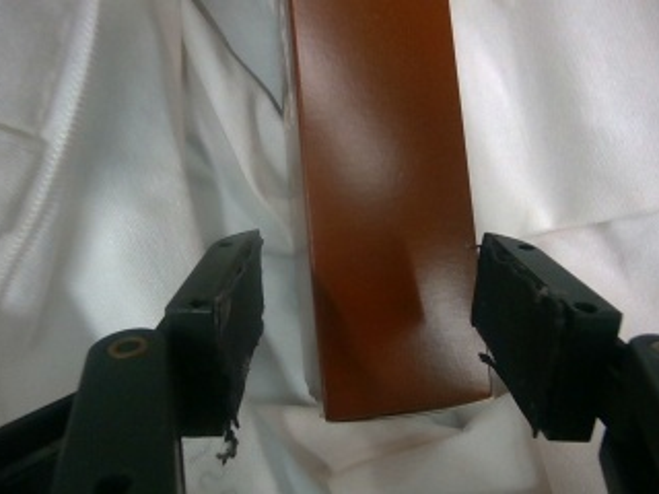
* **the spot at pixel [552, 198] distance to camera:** 186 millimetres
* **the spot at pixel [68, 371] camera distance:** 132 millimetres
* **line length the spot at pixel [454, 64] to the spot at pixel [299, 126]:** 49 millimetres
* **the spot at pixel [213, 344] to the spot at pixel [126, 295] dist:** 80 millimetres
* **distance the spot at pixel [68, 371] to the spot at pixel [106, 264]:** 33 millimetres
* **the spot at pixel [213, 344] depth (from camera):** 72 millimetres
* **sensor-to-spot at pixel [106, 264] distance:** 137 millimetres
